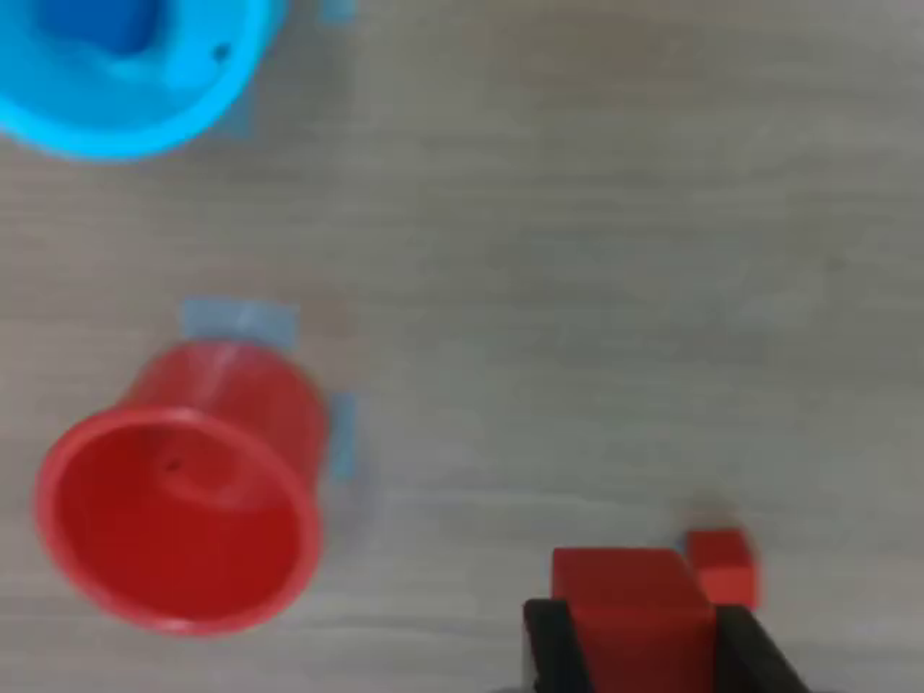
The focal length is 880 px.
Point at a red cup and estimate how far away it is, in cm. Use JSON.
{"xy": [178, 508], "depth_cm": 35.7}
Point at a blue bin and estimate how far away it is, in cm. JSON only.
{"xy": [75, 100], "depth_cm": 26.0}
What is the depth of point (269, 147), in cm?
31.5
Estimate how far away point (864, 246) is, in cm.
32.7
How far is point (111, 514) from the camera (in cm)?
32.4
